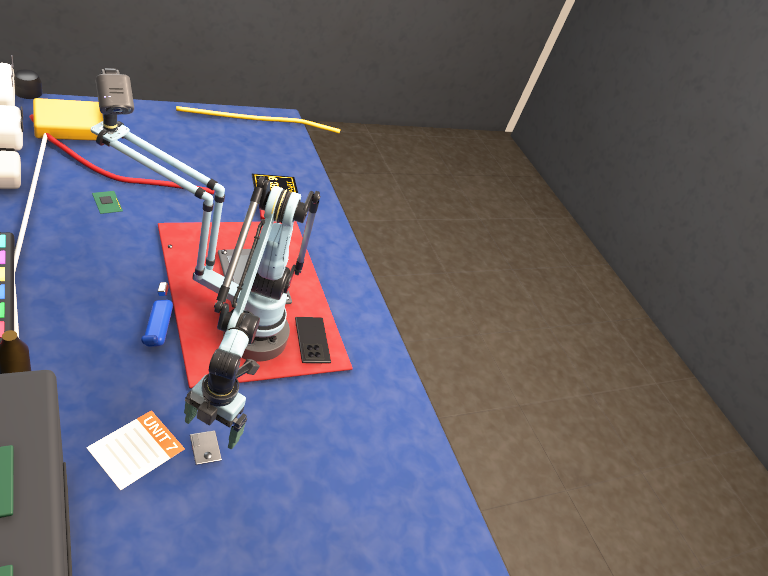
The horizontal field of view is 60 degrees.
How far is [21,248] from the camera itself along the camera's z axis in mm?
1661

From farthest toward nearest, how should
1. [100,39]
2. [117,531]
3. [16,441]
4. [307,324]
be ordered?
[100,39] > [307,324] > [117,531] > [16,441]

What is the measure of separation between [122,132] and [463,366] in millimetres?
1852

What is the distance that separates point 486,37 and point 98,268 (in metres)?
3.00

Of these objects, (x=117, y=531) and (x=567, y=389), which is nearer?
(x=117, y=531)

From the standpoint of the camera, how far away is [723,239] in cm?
313.0

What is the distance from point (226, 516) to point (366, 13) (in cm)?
298.0

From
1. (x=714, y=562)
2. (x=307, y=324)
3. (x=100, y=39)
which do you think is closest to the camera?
(x=307, y=324)

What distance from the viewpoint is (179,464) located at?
138.2cm

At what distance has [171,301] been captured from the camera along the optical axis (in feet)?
5.50

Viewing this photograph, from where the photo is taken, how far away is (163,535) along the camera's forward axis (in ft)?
4.18

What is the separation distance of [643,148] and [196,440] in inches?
115.98

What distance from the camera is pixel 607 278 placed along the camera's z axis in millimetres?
3695

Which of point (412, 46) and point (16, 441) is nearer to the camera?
point (16, 441)

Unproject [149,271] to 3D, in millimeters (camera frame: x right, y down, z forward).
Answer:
(-605, -43, 1726)

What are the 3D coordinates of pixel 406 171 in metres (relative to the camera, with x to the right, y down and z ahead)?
(0.131, -0.676, 3.882)

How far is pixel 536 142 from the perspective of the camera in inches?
169.72

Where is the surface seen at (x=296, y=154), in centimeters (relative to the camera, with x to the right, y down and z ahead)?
(-29.8, -45.5, 227.9)

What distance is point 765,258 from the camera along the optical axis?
9.673ft

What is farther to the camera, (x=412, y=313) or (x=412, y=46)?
(x=412, y=46)

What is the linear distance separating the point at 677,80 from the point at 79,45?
114.94 inches

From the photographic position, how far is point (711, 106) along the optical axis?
3149mm

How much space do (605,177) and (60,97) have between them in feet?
9.25
